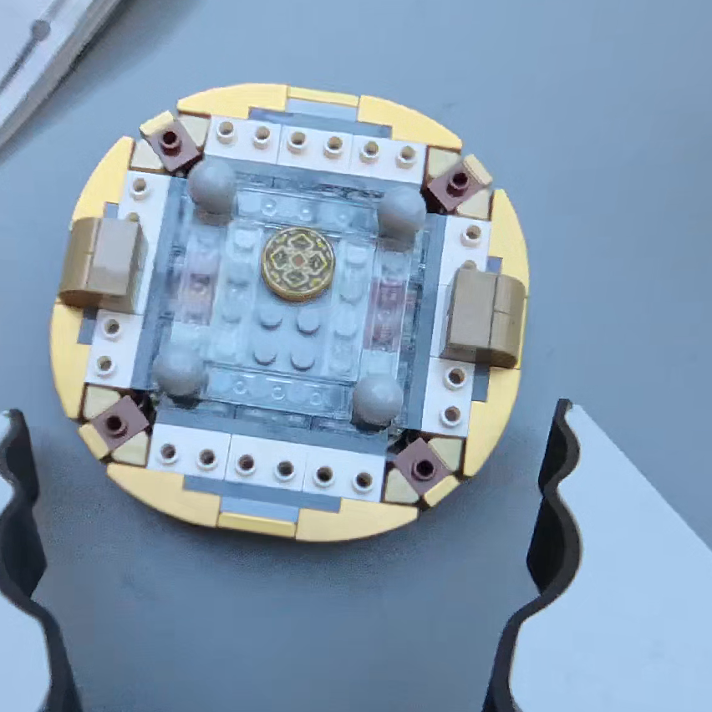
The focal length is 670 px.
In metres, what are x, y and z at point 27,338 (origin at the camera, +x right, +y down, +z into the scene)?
(-0.079, -0.003, 0.155)

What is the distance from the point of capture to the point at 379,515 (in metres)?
0.133

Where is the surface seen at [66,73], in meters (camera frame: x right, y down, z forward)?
(-0.075, -0.069, 0.177)

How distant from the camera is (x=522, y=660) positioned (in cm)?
7.3

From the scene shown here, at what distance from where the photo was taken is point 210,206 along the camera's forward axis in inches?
5.71

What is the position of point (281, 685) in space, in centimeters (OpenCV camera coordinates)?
(-1.7, 7.4, 13.7)

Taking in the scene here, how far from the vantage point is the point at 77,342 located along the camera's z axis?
137 millimetres

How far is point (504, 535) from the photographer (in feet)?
0.503

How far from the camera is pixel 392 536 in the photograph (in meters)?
0.150

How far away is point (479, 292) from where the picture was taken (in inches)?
5.59

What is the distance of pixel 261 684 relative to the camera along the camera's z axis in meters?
0.137

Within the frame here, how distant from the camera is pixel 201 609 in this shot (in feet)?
0.460
